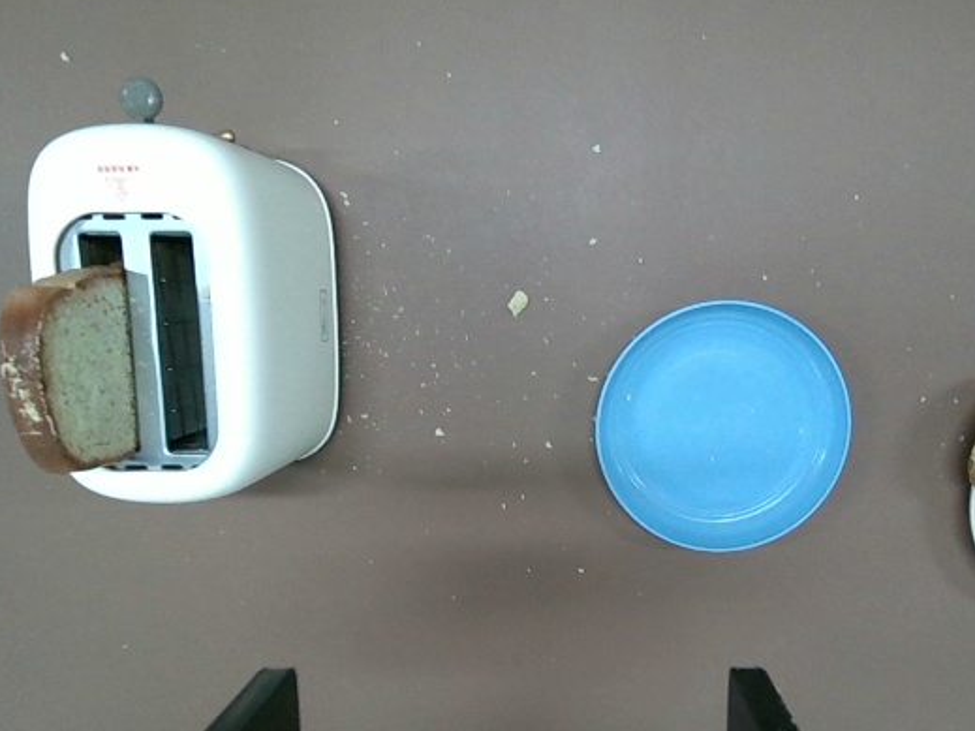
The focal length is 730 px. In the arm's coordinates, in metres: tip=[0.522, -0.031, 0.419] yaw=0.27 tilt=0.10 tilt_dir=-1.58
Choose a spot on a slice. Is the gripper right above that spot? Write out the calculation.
Slice: at (64, 324)
Going straight down, the gripper lands at: (563, 389)
Offset right in the picture ~ -0.247 m
Offset up in the picture ~ 0.070 m
Picture right, in the arm's axes = (cos(yaw), sin(yaw)) = (cos(0.27), sin(0.27)) = (0.964, 0.267)
Picture up, in the arm's axes = (-sin(yaw), cos(yaw)) = (-0.267, 0.964)
Move = offset right * picture right + offset up * picture up = -0.247 * (0.964, 0.267) + 0.070 * (-0.267, 0.964) = (-0.257, 0.002) m
Target = tip + move = (0.522, -0.031) + (-0.257, 0.002) = (0.265, -0.029) m
Distance to move = sqrt((-0.257)**2 + 0.002**2) = 0.257 m
Lined up (within 0.02 m)? 0.257 >= 0.02, so no
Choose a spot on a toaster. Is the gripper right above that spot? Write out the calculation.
Toaster: at (220, 232)
Going straight down, the gripper lands at: (563, 389)
Offset right in the picture ~ -0.189 m
Offset up in the picture ~ 0.118 m
Picture right, in the arm's axes = (cos(yaw), sin(yaw)) = (cos(0.27), sin(0.27)) = (0.964, 0.267)
Picture up, in the arm's axes = (-sin(yaw), cos(yaw)) = (-0.267, 0.964)
Move = offset right * picture right + offset up * picture up = -0.189 * (0.964, 0.267) + 0.118 * (-0.267, 0.964) = (-0.214, 0.063) m
Target = tip + move = (0.522, -0.031) + (-0.214, 0.063) = (0.308, 0.032) m
Distance to move = sqrt((-0.214)**2 + 0.063**2) = 0.223 m
Lined up (within 0.02 m)? 0.223 >= 0.02, so no
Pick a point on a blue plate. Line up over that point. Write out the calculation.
Blue plate: at (726, 414)
Going straight down, the gripper lands at: (563, 389)
Offset right in the picture ~ 0.129 m
Offset up in the picture ~ -0.021 m
Picture right, in the arm's axes = (cos(yaw), sin(yaw)) = (cos(0.27), sin(0.27)) = (0.964, 0.267)
Picture up, in the arm's axes = (-sin(yaw), cos(yaw)) = (-0.267, 0.964)
Move = offset right * picture right + offset up * picture up = 0.129 * (0.964, 0.267) + (-0.021) * (-0.267, 0.964) = (0.130, 0.014) m
Target = tip + move = (0.522, -0.031) + (0.130, 0.014) = (0.652, -0.017) m
Distance to move = sqrt(0.130**2 + 0.014**2) = 0.131 m
Lined up before the move (within 0.02 m)? 0.131 >= 0.02, so no
